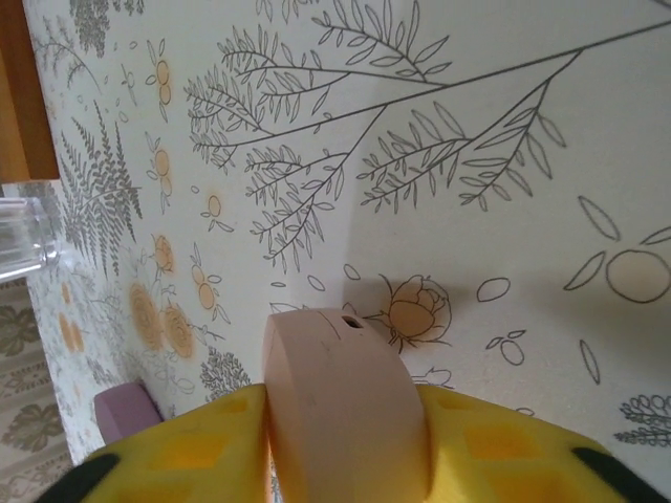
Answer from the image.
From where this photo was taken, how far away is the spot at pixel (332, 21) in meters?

0.100

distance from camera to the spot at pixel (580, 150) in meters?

0.070

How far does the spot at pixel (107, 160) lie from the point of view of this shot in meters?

0.222

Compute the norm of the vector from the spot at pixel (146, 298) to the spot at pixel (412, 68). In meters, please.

0.194

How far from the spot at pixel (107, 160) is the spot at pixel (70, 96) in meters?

0.058

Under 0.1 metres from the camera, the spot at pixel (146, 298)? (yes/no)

No.

